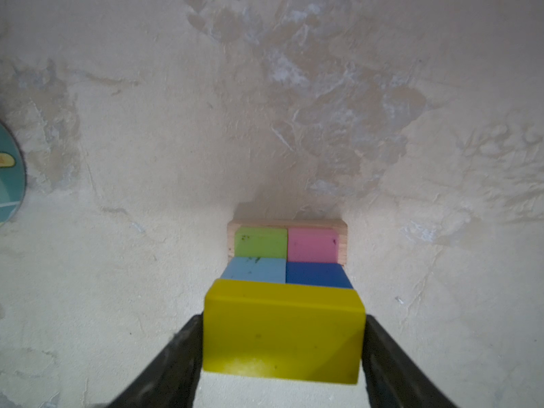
**Does the spot at pixel [330, 231] appear deeper in the image than the spot at pixel [166, 225]? (yes/no)**
No

**Estimate how far from the lens the spot at pixel [290, 26] is.**
Approximately 0.141 m

**Which is nearest the camera out of the spot at pixel [193, 189] and the blue cubes at [255, 270]?**
The blue cubes at [255, 270]

**Depth reading at the spot at pixel [162, 234]?**
Approximately 0.164 m

